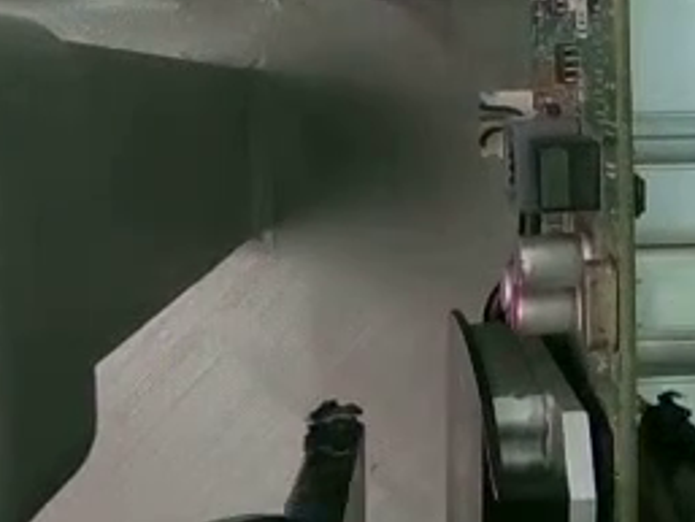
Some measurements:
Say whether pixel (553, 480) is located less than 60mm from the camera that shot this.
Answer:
No
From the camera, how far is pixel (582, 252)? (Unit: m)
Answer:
0.120m.
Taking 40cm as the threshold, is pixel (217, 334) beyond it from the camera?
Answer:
No
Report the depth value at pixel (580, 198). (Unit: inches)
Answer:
It's roughly 4.6in from the lens.
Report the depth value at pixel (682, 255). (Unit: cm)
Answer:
I'd say 19.3cm.
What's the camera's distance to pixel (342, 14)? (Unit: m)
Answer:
0.187m.
